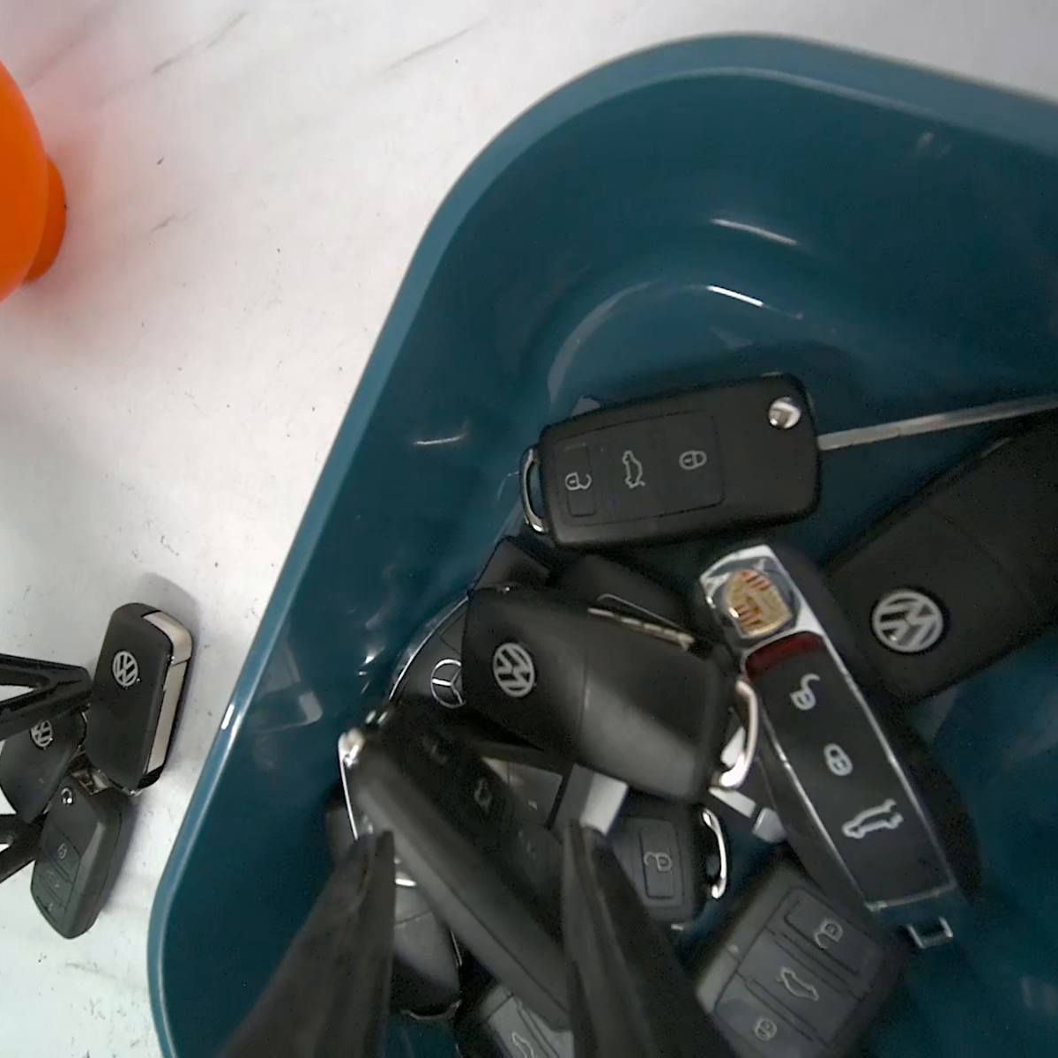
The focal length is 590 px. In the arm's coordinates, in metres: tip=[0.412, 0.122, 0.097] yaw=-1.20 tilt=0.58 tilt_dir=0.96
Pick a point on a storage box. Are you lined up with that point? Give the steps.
Storage box: at (885, 164)
Going straight down, the gripper lands at: (547, 754)
Gap right in the image ≈ 0.061 m
Gap up in the image ≈ 0.105 m
Image right, in the arm's axes = (cos(yaw), sin(yaw)) = (cos(-1.20), sin(-1.20)) = (0.362, -0.932)
Image up, in the arm's axes = (-sin(yaw), cos(yaw)) = (0.932, 0.362)
Move = gap right · image right + gap up · image up = 0.061 · (0.362, -0.932) + 0.105 · (0.932, 0.362) = (0.120, -0.019) m
New position = tip + move = (0.412, 0.122) + (0.120, -0.019) = (0.532, 0.103) m
Distance to move = √(0.120² + (-0.019)²) = 0.121 m
Lined up (within 0.02 m)? 0.121 ≥ 0.02, so no
